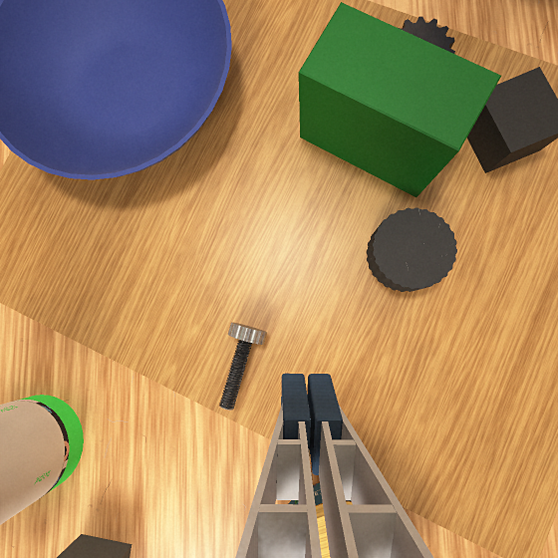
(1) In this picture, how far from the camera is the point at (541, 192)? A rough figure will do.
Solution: Close to 24 cm.
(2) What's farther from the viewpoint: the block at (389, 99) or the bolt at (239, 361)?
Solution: The bolt, by depth.
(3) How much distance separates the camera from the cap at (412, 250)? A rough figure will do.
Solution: 21 cm or so.
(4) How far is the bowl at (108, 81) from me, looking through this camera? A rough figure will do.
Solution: Somewhere near 26 cm.
